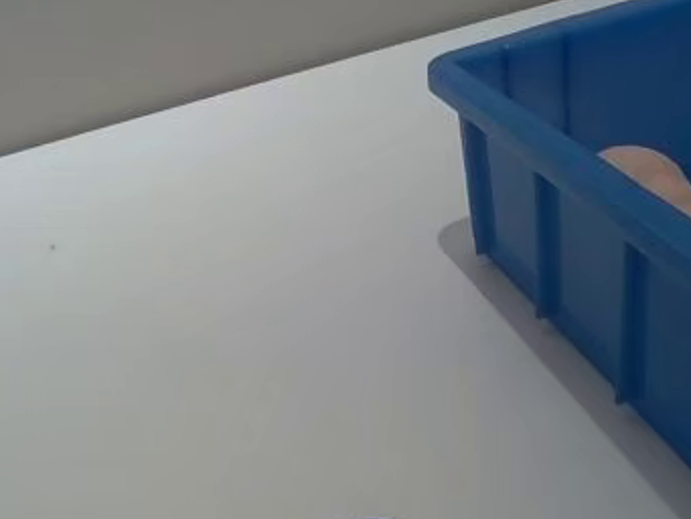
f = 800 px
Operator: distance camera the surface at column 130, row 69
Robot: 473 mm
Operator: Does the surface at column 23, row 61 fall at a range of less than 1000 mm from the camera? Write 1 for yes and 0 for no.
Robot: 1
Operator: From where the camera is, is the surface at column 481, row 217 the more distant one compared to the surface at column 612, row 353? Write 1 for yes and 0 for no.
Robot: 1
